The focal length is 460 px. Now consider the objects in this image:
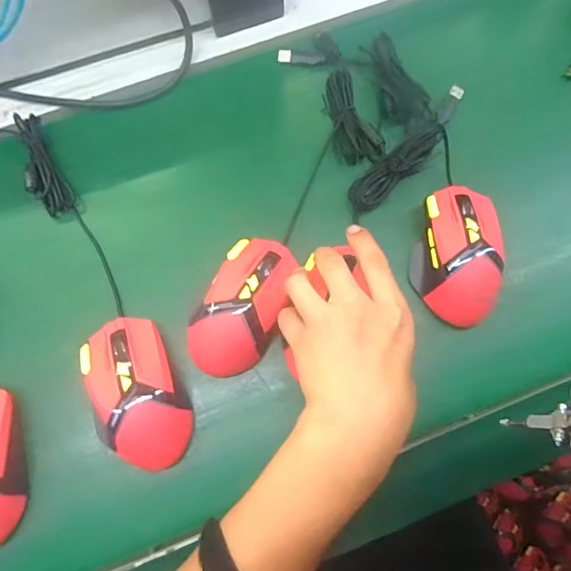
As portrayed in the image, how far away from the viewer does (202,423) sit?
382mm

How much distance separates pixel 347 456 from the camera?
27.6 cm

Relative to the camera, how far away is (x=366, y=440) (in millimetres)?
277

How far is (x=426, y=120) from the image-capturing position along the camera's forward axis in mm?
439

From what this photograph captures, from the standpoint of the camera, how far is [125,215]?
1.620ft

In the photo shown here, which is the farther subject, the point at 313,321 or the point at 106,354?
the point at 106,354

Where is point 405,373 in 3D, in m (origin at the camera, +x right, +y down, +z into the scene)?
(0.077, 0.056, 0.294)

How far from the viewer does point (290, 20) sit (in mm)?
488

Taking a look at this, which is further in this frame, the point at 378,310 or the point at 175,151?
the point at 175,151

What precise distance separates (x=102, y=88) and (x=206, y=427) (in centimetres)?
35.4

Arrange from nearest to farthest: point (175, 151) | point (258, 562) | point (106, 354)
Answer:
point (258, 562) < point (106, 354) < point (175, 151)

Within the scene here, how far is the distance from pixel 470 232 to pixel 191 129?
0.996 ft

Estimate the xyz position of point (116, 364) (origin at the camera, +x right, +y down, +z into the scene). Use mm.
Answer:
(-132, 62, 360)

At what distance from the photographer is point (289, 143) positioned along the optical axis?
0.507 m

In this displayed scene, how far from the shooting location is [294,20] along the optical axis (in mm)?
489

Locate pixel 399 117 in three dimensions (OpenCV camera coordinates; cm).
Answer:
(11.1, -16.3, 44.6)

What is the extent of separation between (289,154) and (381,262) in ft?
0.763

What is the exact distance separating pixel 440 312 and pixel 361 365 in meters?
0.137

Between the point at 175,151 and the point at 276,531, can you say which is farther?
the point at 175,151

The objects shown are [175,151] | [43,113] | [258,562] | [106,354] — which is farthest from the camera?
[175,151]

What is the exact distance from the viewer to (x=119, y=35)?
0.486 meters

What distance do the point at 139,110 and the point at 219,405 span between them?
306 millimetres

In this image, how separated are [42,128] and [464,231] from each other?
400 millimetres
